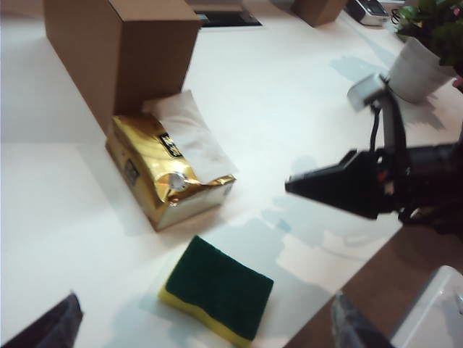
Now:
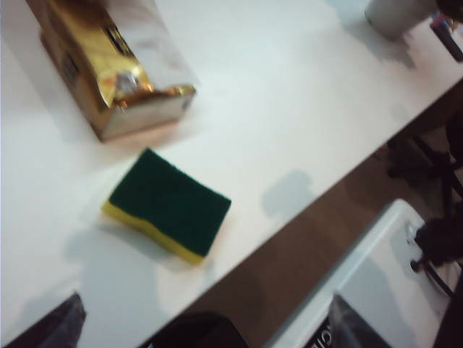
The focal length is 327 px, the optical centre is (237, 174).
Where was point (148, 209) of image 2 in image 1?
[199, 294]
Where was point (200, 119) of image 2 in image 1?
[240, 201]
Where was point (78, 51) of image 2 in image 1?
[138, 158]
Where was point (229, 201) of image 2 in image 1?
[272, 281]
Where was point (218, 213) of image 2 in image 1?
[262, 295]
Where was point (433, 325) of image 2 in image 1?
out of view
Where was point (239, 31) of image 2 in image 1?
[269, 117]
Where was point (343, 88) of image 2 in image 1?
hidden
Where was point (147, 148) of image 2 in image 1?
[196, 236]
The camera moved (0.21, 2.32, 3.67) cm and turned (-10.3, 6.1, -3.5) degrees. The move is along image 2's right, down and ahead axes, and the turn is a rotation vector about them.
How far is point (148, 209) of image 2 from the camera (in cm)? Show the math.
Match in image 1: (199, 294)
Lens distortion: small
Without the rotation = (199, 294) rotated by (10.3, -6.1, 3.5) degrees = (160, 229)
Shift in y = 229 − 209 = 20 px
Pixels from centre = 229 − 174 = 55 px
Depth = (focal length × move down − pixels from centre × move ahead) ÷ shift = (327 × 2.32 − 55 × 3.67) ÷ 20 = (758.64 − 201.85) ÷ 20 = 556.79 ÷ 20 = 27.8 cm
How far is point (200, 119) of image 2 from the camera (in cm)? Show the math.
Match in image 1: (240, 201)
Lens distortion: small
Without the rotation = (240, 201) rotated by (10.3, -6.1, 3.5) degrees = (205, 141)
Shift in y = 141 − 119 = 22 px
Pixels from centre = 141 − 174 = -33 px
Depth = (focal length × move down − pixels from centre × move ahead) ÷ shift = (327 × 2.32 − (-33) × 3.67) ÷ 22 = (758.64 − (-121.11)) ÷ 22 = 879.75 ÷ 22 = 40.0 cm
